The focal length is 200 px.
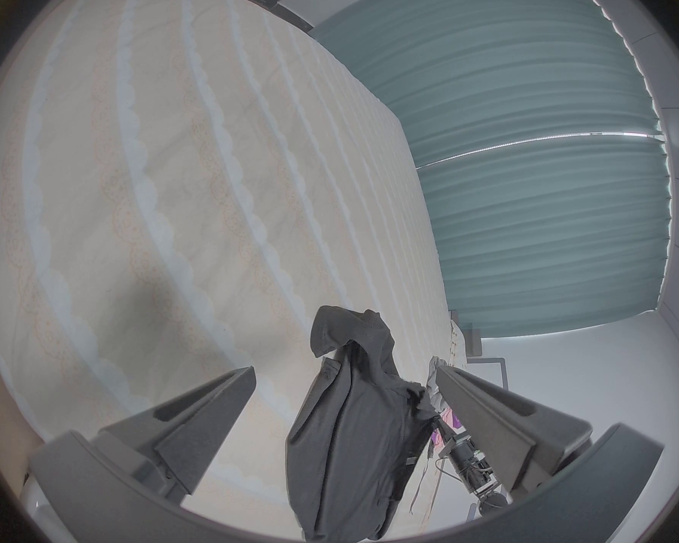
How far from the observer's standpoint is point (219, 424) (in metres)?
0.058

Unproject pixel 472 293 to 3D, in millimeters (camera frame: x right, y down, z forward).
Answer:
(1194, 193, 1550)

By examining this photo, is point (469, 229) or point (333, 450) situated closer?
point (333, 450)

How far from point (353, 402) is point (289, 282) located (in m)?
0.175

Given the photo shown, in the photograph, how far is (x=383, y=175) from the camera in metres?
0.477

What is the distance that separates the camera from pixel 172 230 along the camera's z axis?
11.0 centimetres

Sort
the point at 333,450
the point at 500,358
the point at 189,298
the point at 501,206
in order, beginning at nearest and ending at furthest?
the point at 189,298, the point at 333,450, the point at 501,206, the point at 500,358

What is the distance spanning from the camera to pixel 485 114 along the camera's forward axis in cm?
93.0

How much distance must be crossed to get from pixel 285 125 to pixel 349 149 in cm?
16.5

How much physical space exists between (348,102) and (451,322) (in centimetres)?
159.1

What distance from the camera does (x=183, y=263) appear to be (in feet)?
0.375

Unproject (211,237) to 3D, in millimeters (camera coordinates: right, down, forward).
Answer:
(-97, -26, 133)

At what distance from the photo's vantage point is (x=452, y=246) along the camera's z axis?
1475 mm

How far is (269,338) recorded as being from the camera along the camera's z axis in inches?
6.42

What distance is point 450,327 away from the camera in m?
1.335

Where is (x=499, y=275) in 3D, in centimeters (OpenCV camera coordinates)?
(133.9, 3.1, 136.4)

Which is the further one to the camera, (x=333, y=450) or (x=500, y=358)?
(x=500, y=358)

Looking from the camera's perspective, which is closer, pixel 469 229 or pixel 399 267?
pixel 399 267

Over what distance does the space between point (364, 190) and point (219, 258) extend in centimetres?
30.5

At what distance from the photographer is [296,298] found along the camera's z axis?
197 mm

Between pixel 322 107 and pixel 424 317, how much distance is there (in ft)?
2.168

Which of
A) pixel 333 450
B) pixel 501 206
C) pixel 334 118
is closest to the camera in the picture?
pixel 333 450

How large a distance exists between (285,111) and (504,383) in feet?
6.453
